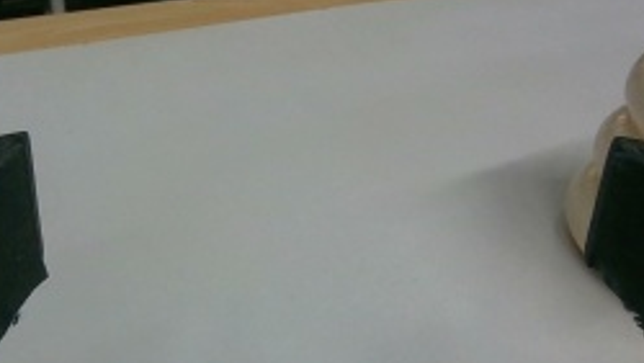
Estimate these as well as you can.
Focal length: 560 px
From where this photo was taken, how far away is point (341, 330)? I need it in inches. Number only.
9.0
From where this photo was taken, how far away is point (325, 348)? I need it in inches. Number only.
8.7
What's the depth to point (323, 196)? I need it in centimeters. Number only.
28.7
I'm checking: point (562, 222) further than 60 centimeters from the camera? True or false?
false
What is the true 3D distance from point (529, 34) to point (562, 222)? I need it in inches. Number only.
9.4
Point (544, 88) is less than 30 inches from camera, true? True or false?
true
